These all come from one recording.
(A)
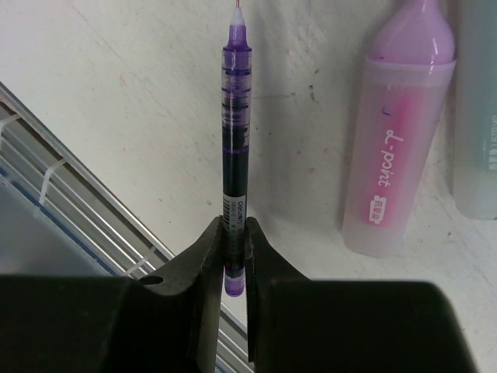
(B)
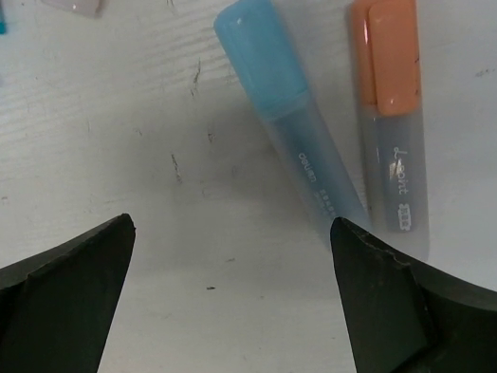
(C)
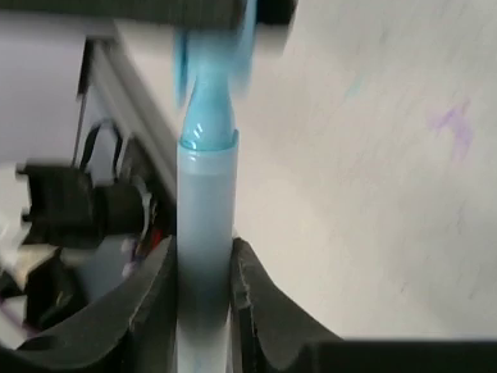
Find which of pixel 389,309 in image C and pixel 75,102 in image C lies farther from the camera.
Probably pixel 75,102 in image C.
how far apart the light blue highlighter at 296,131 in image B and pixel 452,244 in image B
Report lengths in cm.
Roughly 9.9 centimeters in a straight line.
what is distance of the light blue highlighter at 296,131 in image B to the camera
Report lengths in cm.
15.2 centimeters or so.
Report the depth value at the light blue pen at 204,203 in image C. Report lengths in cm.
Roughly 12.1 centimeters.
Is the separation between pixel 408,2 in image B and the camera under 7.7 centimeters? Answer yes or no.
No
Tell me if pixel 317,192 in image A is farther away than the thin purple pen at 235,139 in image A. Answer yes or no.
Yes
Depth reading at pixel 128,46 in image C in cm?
About 63.5 centimeters.
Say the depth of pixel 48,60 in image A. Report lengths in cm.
Estimated at 16.1 centimeters.
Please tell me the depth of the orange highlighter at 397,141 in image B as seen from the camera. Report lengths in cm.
Its depth is about 15.1 centimeters.
